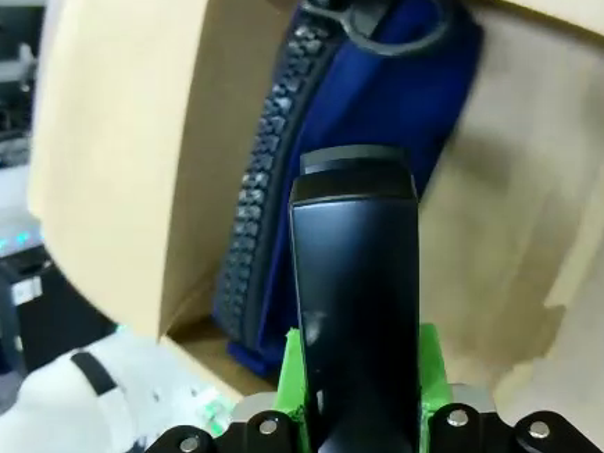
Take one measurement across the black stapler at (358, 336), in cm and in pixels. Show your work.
True size ≈ 2.6 cm
Endpoints: (302, 337), (418, 335)
Apparent size = √((418 - 302)² + (337 - 335)²) = 116 px
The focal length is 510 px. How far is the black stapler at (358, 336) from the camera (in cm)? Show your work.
Distance from the camera = focal length × true size / apparent size = 510 × 2.6 / 116 = 11.4 cm
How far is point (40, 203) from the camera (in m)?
0.348
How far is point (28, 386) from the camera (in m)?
0.390
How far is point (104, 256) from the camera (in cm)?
29.7
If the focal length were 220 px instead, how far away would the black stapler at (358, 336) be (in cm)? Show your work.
Distance from the camera = focal length × true size / apparent size = 220 × 2.6 / 116 = 4.9 cm
